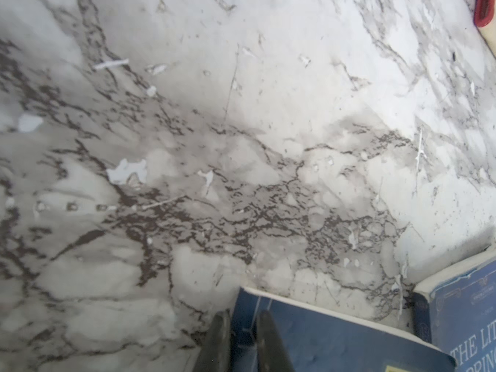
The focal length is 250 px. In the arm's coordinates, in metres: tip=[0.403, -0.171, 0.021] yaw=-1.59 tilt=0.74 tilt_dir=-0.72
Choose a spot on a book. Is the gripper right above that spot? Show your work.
Book: pixel (473, 306)
Where the gripper would land: (237, 321)
Offset right in the picture ~ 0.184 m
Offset up in the picture ~ -0.027 m (as if seen from straight overhead; perspective puts the point's pixel above the landing spot)
Picture right, in the arm's axes = (cos(yaw), sin(yaw)) = (cos(-1.59), sin(-1.59)) = (-0.019, -1.000)
Picture up, in the arm's axes = (-sin(yaw), cos(yaw)) = (1.000, -0.019)
Move = offset right * picture right + offset up * picture up = 0.184 * (-0.019, -1.000) + (-0.027) * (1.000, -0.019) = (-0.030, -0.183) m
Target = tip + move = (0.403, -0.171) + (-0.030, -0.183) = (0.373, -0.354) m
Distance to move = sqrt((-0.030)**2 + (-0.183)**2) = 0.185 m
Lined up (within 0.02 m)? 0.185 >= 0.02, so no
